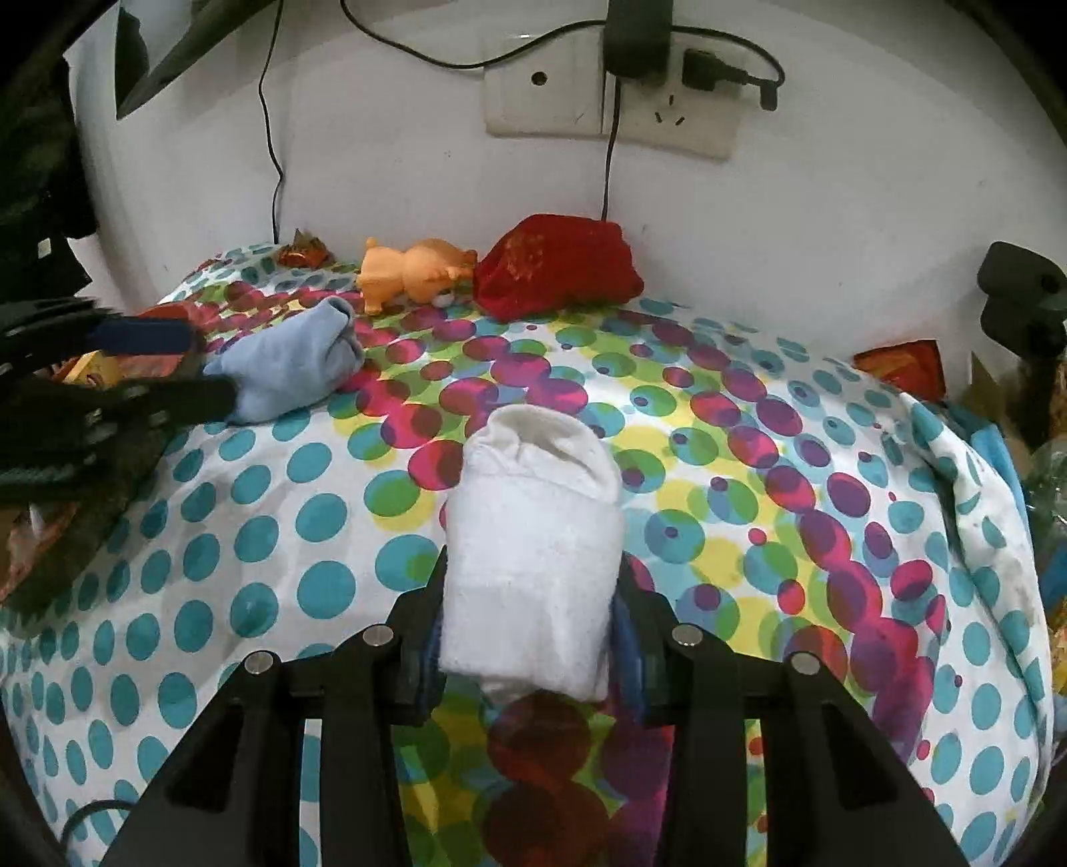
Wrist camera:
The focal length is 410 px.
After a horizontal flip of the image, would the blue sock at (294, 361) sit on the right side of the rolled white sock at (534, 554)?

yes

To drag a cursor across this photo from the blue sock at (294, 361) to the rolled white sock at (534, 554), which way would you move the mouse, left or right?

right

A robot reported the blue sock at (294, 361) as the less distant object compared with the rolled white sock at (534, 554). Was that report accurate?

no

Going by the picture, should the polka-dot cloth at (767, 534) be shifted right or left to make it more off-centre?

right

